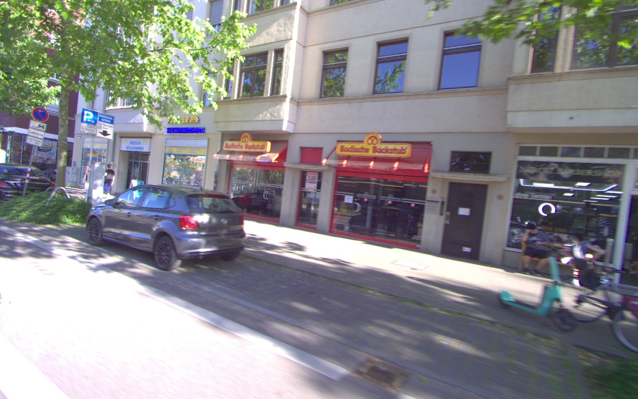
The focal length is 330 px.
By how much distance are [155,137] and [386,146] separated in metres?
14.0

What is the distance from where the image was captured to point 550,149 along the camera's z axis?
29.4ft

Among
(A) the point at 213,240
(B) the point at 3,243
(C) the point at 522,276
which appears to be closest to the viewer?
(A) the point at 213,240

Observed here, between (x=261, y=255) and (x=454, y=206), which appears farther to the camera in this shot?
(x=454, y=206)

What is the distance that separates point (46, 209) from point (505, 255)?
12987 mm

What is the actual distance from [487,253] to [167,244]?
27.4ft

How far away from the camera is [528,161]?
9.13 meters

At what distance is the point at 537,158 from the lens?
897cm

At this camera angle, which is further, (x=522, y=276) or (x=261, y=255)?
(x=522, y=276)

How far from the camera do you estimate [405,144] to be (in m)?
10.1

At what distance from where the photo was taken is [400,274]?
718cm

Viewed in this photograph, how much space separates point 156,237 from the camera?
19.4 ft

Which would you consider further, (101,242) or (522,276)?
(522,276)

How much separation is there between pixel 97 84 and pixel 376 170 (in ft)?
27.9

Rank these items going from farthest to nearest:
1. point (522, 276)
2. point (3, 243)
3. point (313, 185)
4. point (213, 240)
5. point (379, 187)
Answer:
point (379, 187), point (313, 185), point (522, 276), point (3, 243), point (213, 240)

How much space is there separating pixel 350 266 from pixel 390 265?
1191 mm

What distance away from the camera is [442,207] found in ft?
33.4

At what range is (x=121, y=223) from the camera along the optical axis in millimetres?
6391

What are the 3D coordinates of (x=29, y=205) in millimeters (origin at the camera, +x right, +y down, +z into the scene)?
(-8277, -83, 9319)

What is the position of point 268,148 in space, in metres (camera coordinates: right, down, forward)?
(-2.06, -2.31, 13.13)

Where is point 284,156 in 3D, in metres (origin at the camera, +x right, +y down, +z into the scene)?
(-1.49, -2.09, 13.72)

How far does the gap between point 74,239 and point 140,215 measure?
108 inches

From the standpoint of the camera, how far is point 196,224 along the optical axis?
5.68 m
